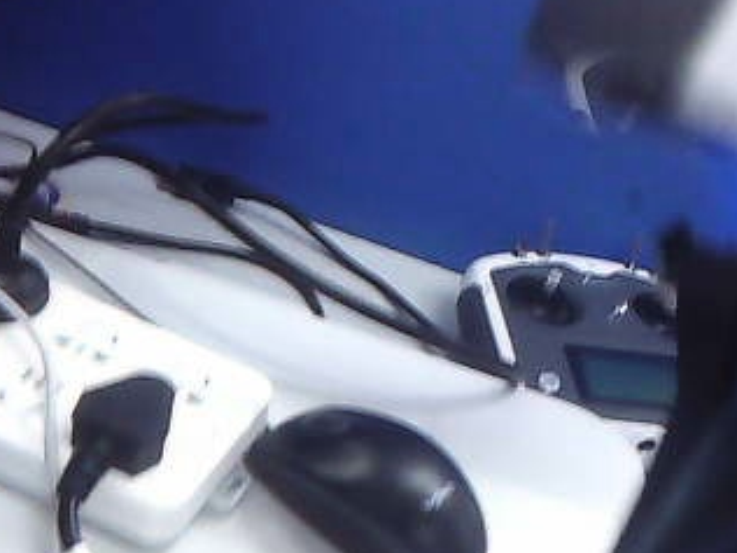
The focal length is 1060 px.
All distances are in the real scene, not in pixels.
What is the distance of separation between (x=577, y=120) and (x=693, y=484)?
487 millimetres

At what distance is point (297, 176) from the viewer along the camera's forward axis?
0.719 m

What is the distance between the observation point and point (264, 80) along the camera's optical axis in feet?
2.270

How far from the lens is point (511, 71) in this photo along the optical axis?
0.653m

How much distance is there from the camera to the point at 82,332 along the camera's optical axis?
452 mm

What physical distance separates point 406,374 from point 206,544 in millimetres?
156

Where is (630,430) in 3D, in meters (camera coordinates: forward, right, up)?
(0.564, 0.143, -0.084)

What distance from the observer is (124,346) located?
0.451m

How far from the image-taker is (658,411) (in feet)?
1.902

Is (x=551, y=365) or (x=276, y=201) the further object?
(x=276, y=201)

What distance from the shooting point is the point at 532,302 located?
627 millimetres

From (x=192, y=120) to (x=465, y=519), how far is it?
292 millimetres

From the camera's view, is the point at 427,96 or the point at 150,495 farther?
the point at 427,96

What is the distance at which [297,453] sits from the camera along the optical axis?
43.0 cm

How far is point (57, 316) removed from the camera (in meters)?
0.457

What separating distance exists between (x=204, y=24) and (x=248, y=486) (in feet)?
1.133

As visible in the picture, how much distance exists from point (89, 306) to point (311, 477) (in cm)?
12.3

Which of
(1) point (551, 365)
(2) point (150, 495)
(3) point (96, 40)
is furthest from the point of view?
(3) point (96, 40)

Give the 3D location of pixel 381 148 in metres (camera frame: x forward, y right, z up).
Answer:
(0.695, 0.009, 0.082)

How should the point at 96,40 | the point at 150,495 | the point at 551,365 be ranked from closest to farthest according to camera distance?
the point at 150,495
the point at 551,365
the point at 96,40

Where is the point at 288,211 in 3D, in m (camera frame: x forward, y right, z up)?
(0.717, -0.053, 0.043)

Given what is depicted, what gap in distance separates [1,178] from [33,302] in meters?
0.159

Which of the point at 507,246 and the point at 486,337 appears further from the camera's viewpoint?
the point at 507,246
